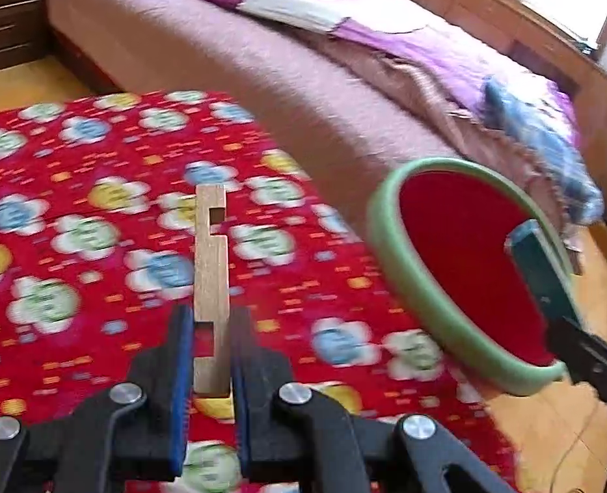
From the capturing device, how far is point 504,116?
0.663m

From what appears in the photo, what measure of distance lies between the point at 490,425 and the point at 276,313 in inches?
6.48

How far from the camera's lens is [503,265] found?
42.4 centimetres

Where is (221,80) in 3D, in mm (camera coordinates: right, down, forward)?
(-168, -359, 800)

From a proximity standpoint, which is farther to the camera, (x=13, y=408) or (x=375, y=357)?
(x=375, y=357)

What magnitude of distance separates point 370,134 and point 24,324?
2.092 feet

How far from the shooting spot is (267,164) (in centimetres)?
32.9

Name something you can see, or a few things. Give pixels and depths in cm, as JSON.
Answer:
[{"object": "box", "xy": [539, 266], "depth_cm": 17.9}]

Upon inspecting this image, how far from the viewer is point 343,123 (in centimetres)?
70.6

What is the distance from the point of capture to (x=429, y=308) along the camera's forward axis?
0.254 metres

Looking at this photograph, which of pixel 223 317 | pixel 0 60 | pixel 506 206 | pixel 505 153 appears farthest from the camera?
pixel 0 60

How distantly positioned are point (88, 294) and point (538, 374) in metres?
0.307

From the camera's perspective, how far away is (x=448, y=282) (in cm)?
47.2

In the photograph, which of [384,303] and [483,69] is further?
[483,69]

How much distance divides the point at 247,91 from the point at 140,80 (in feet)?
1.343

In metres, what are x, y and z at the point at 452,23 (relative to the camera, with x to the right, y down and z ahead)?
(1.177, -1.561, 2.461)

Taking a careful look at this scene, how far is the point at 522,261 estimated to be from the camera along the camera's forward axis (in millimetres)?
184

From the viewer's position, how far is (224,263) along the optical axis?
13.0cm
